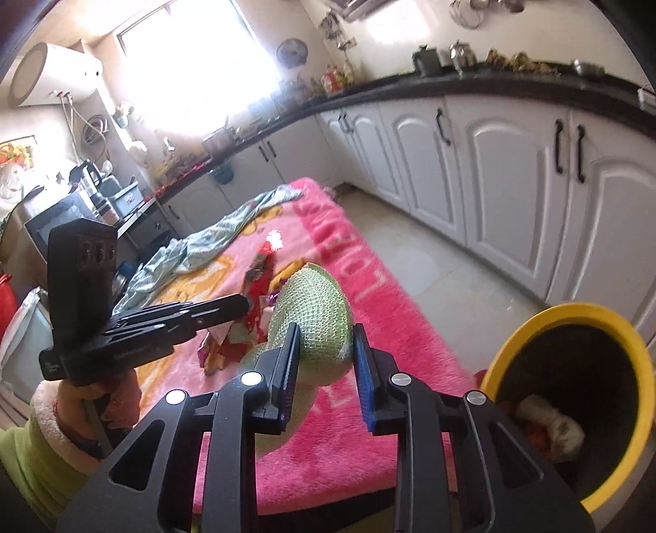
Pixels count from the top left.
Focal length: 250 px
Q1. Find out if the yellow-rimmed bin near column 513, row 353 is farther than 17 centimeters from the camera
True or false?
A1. True

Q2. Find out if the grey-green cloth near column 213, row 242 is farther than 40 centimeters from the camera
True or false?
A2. True

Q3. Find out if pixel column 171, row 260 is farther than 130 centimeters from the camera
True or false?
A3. False

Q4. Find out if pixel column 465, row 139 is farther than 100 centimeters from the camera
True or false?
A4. False

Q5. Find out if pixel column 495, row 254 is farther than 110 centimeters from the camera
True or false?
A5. False

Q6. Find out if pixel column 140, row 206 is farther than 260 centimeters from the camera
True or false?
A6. False

